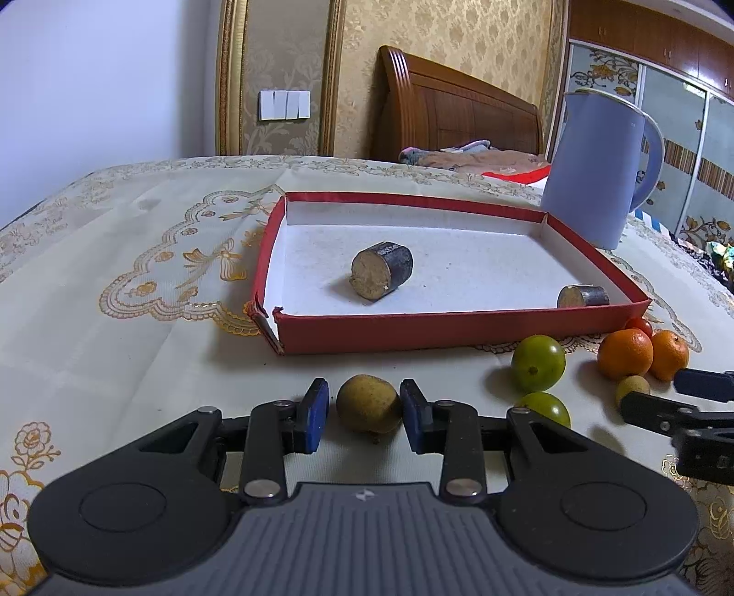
Query: the camera and the spot at (294, 383) less than 0.37m apart?
Result: Yep
Query: the camera and the spot at (266, 425) less than 0.05m apart?
Result: Nope
Query: the camera and the spot at (499, 183) less than 0.3m apart?
Result: Nope
Query: the camera and the spot at (584, 153) less than 0.6m apart?
Result: Yep
